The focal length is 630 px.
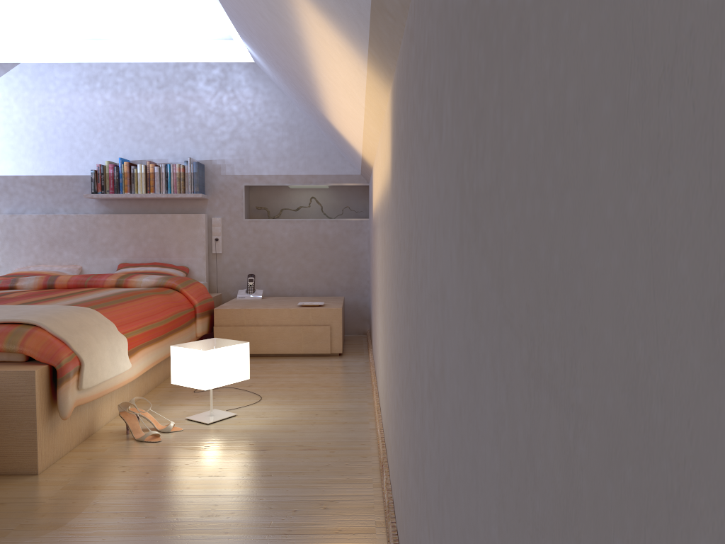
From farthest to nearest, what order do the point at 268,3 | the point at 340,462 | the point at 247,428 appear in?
1. the point at 247,428
2. the point at 268,3
3. the point at 340,462

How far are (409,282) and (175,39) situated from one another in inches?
177

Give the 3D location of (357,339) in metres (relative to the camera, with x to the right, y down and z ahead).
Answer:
(-0.04, 0.53, 4.93)

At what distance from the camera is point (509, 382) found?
1.38ft

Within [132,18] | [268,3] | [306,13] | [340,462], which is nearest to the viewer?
[306,13]

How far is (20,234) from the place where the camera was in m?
5.00

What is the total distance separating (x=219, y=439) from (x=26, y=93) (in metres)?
3.92

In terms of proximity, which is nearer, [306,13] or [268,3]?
[306,13]

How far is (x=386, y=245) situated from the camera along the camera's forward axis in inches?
85.8

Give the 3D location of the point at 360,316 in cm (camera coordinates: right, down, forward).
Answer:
(-2, 37, 516)

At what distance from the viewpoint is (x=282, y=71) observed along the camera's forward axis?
389 cm

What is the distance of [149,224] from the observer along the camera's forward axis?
5.00 meters

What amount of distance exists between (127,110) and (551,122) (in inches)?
207

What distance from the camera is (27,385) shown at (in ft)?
6.94

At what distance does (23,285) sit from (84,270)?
1.04 m

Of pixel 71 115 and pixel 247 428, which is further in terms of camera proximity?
pixel 71 115

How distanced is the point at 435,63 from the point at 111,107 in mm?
4849

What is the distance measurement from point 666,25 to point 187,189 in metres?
4.96

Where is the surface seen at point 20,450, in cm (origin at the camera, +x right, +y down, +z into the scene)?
(-116, 60, 213)

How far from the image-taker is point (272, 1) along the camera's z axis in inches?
91.1

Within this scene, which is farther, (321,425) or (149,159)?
(149,159)

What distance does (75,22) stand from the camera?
4.60 m

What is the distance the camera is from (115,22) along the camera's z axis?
4603 millimetres
